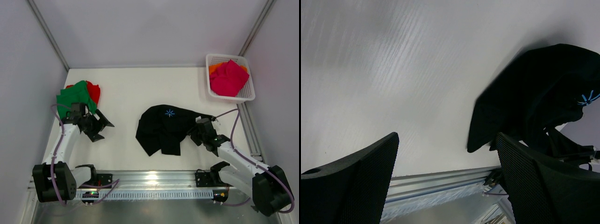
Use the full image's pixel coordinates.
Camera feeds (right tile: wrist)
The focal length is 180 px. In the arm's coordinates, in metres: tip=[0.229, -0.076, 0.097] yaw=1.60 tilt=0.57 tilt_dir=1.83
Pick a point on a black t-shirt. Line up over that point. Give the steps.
Black t-shirt: pixel (534, 93)
Going straight down, the gripper lands at: (406, 83)
Offset right in the image ≈ 0.160 m
Offset up in the image ≈ -0.039 m
Image right, in the arm's axes = (cos(yaw), sin(yaw)) = (cos(1.60), sin(1.60)) = (-0.029, 1.000)
Image up, in the arm's axes = (-sin(yaw), cos(yaw)) = (-1.000, -0.029)
Move = offset right · image right + offset up · image up = 0.160 · (-0.029, 1.000) + (-0.039) · (-1.000, -0.029) = (0.034, 0.161) m
New position = tip + move = (0.229, -0.076) + (0.034, 0.161) = (0.263, 0.085) m
Distance to move = √(0.034² + 0.161²) = 0.165 m
Lined up to begin with (within 0.02 m)? 0.165 ≥ 0.02, so no
